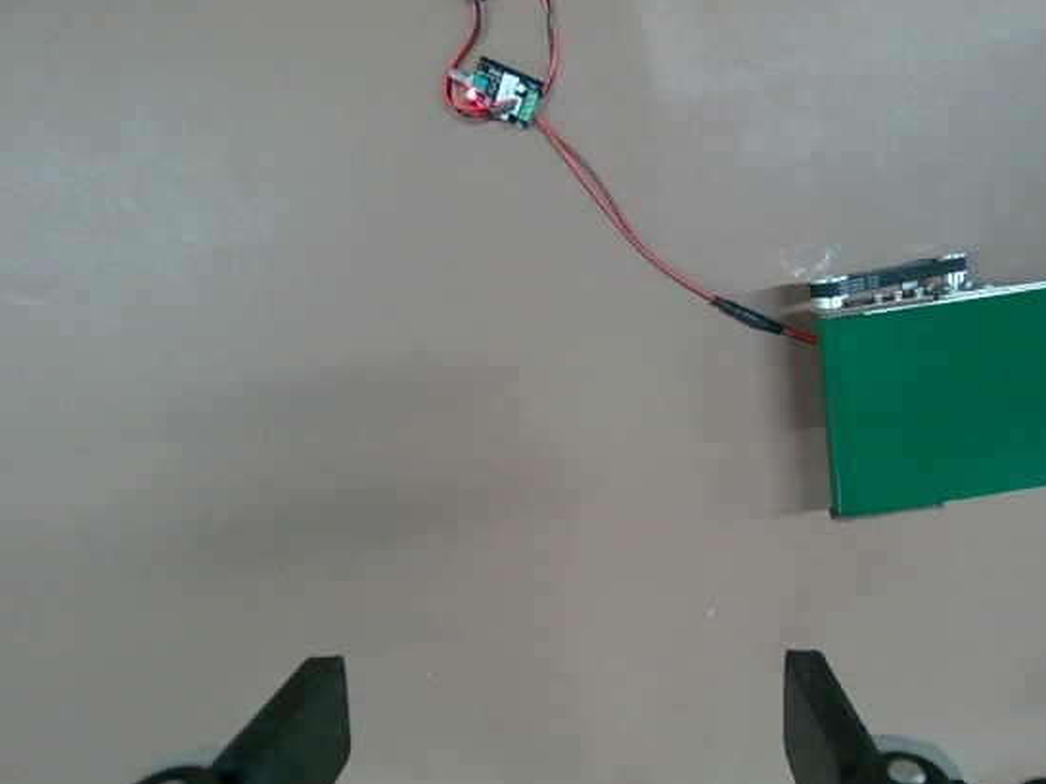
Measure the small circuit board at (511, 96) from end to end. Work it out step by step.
Physical size ≈ 5.0 cm
Edge pixels: (470, 77), (534, 107)
Apparent size = √((534 − 470)² + (107 − 77)²) = 71 px
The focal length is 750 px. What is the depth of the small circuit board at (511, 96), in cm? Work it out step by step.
Distance from the camera = focal length × physical size ÷ apparent size = 750 × 5.0 ÷ 71 = 52.8 cm
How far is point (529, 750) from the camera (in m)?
0.67
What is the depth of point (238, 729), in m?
0.65
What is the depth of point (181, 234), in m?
0.56
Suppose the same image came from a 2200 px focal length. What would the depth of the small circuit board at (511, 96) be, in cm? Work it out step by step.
Distance from the camera = focal length × physical size ÷ apparent size = 2200 × 5.0 ÷ 71 = 154.9 cm
